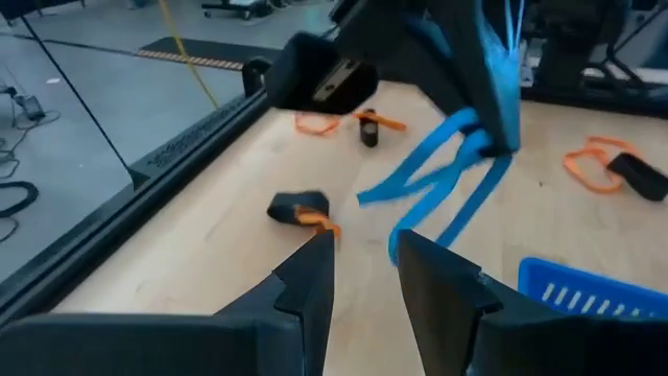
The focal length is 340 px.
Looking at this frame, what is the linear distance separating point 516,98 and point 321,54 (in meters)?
0.097

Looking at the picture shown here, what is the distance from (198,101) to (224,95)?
16.2 cm

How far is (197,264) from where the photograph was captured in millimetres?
267

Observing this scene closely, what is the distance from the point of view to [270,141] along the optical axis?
0.399 meters

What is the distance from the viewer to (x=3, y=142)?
1.776m

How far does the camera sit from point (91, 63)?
8.546 ft

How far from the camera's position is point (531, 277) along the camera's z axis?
195 mm

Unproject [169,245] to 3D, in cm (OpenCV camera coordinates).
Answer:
(-14.0, 4.6, 28.2)

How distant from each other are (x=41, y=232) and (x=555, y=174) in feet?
5.522

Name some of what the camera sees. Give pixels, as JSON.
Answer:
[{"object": "blue rubber band", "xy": [444, 171]}]

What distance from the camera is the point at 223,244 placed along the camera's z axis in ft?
0.924

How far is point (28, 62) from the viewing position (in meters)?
2.644

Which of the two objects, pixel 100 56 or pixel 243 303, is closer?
pixel 243 303

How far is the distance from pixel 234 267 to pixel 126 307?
78 mm

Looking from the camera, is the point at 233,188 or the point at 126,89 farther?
the point at 126,89

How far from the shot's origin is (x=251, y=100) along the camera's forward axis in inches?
17.50

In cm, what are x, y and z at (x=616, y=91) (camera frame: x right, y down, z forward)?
(36.9, -13.2, 44.2)

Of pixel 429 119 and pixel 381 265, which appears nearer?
pixel 381 265
